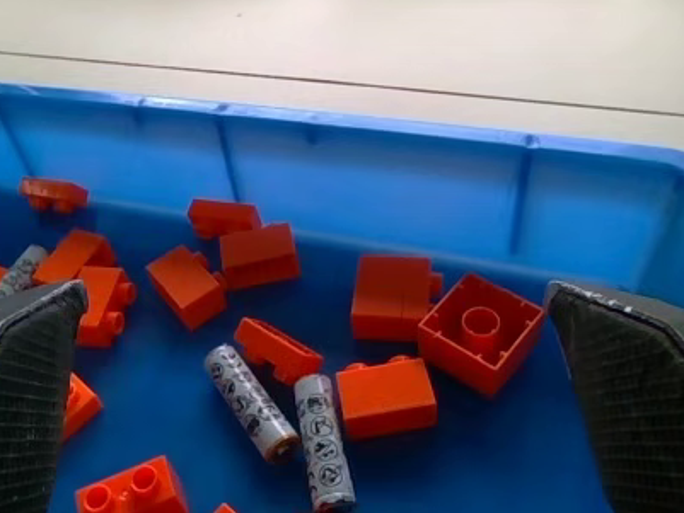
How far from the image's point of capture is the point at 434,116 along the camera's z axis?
0.349 meters

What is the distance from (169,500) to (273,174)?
0.133 metres

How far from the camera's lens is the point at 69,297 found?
90mm

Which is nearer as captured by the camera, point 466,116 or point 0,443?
point 0,443

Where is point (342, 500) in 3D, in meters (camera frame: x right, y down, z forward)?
(0.000, 0.072, 0.202)

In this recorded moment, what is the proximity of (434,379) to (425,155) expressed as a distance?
0.261ft

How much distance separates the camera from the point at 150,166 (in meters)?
0.294

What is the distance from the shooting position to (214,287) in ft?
0.853

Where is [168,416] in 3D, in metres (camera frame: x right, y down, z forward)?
(-0.063, 0.058, 0.239)

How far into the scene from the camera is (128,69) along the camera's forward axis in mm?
414

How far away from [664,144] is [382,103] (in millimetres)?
133

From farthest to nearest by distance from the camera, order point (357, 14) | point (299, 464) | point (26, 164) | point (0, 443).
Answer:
point (357, 14)
point (26, 164)
point (299, 464)
point (0, 443)

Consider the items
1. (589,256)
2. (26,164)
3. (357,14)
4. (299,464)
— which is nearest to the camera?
(299,464)

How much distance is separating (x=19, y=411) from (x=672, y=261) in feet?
0.657

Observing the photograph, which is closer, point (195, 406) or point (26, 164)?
point (195, 406)

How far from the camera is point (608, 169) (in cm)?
23.4

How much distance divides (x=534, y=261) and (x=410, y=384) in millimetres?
77

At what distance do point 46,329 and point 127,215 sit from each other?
0.794ft

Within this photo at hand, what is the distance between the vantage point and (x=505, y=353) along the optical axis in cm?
23.1

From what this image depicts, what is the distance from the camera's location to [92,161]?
302 mm

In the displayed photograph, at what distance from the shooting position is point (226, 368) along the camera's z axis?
23.5 centimetres

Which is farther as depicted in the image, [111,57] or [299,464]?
[111,57]

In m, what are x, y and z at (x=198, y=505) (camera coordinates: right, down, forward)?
(-0.047, 0.081, 0.217)
